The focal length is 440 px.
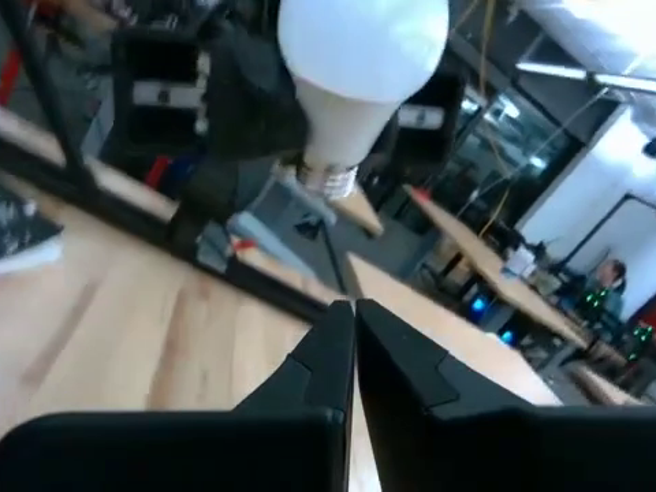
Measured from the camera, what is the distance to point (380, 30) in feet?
0.44

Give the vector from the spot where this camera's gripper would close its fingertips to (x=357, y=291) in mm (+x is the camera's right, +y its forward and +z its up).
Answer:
(58, 926, -88)

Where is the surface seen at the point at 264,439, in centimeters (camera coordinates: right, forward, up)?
(-0.5, 3.4, -1.5)

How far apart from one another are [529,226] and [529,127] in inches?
41.12

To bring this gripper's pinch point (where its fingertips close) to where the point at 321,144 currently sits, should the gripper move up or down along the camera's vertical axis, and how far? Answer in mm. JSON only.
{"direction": "up", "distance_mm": 57}

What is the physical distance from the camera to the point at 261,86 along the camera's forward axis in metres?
0.21

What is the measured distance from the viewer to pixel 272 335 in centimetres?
66.3

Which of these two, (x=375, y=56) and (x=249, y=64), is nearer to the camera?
(x=375, y=56)

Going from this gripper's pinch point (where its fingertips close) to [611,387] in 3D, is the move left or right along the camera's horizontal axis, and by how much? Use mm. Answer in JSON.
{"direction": "right", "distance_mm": 1026}

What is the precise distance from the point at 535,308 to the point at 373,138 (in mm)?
2685

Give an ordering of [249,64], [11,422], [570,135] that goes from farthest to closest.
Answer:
[570,135]
[11,422]
[249,64]

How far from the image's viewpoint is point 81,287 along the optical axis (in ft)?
1.64

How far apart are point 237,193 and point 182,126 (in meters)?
0.44

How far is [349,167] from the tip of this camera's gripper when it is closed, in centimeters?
8.6

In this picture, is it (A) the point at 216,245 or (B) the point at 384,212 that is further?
(B) the point at 384,212

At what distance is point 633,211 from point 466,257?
7.005 feet

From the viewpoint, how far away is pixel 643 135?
181.44 inches

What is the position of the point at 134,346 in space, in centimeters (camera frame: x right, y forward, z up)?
(-21.0, 47.9, -10.9)

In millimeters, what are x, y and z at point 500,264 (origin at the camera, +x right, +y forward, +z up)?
(1172, 3044, -125)

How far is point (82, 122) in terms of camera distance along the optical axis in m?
2.01

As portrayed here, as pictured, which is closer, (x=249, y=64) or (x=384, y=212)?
(x=249, y=64)

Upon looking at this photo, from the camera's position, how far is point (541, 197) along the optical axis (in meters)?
4.82

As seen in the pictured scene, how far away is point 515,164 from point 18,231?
196.05 inches

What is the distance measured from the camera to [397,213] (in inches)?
180.92

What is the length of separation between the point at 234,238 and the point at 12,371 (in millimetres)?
485

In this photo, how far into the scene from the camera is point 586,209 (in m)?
4.73

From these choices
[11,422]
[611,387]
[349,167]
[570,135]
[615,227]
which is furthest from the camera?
[570,135]
